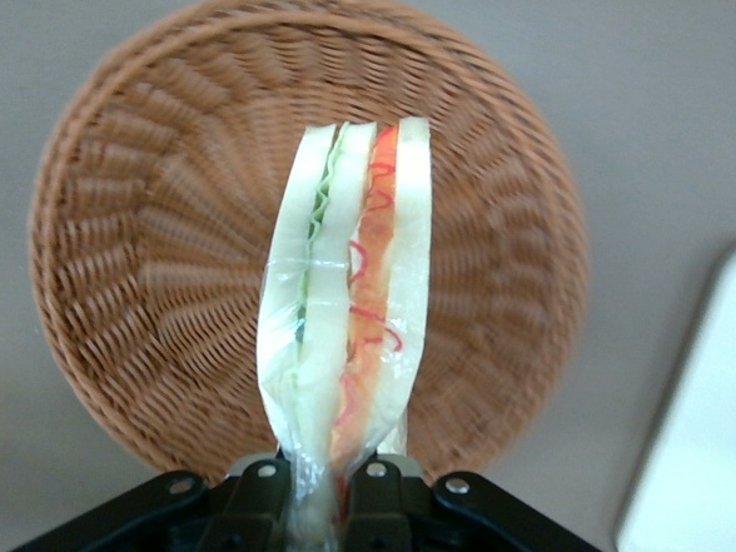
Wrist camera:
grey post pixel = Not in frame
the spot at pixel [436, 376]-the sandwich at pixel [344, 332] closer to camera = sandwich at pixel [344, 332]
